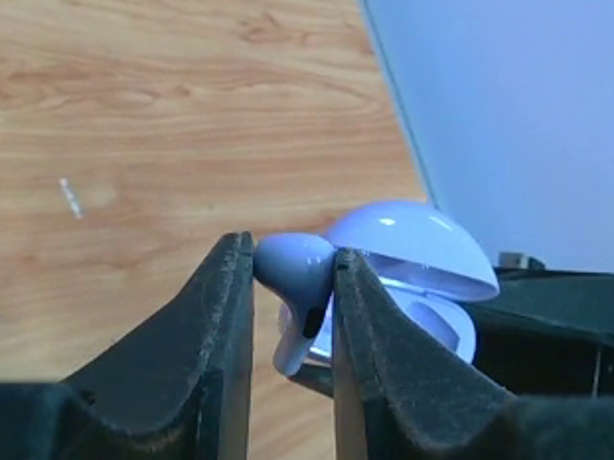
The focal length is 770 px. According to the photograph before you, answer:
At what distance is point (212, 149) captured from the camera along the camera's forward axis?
0.56 m

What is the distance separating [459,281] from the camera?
0.19 meters

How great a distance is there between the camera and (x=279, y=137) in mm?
614

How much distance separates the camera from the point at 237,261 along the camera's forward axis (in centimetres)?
13.6

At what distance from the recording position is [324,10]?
2.366 feet

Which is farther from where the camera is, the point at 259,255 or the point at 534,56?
the point at 534,56

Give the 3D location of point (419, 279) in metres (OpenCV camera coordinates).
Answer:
(0.027, 0.012, 0.186)

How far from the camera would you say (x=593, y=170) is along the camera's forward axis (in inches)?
28.81

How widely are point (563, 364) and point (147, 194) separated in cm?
32.5

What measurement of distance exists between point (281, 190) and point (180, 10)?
0.16 metres

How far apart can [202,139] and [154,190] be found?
2.55 inches

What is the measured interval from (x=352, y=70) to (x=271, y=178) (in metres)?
0.18

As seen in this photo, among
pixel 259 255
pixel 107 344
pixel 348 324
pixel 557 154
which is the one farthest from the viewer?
pixel 557 154

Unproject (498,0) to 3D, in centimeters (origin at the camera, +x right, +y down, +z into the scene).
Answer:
(19.5, -23.4, 77.2)

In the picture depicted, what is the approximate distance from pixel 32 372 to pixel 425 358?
0.36 meters

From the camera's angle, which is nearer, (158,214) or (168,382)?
(168,382)

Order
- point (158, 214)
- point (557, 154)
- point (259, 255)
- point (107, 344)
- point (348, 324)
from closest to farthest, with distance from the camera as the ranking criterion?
point (348, 324)
point (259, 255)
point (107, 344)
point (158, 214)
point (557, 154)

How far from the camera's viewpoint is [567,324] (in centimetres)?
21.1

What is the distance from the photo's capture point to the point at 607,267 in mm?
736

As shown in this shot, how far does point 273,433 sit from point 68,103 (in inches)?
9.86

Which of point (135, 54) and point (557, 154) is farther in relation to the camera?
point (557, 154)

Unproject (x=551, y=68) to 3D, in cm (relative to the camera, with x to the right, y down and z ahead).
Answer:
(23.9, -15.8, 74.5)

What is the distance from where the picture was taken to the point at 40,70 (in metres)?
0.47
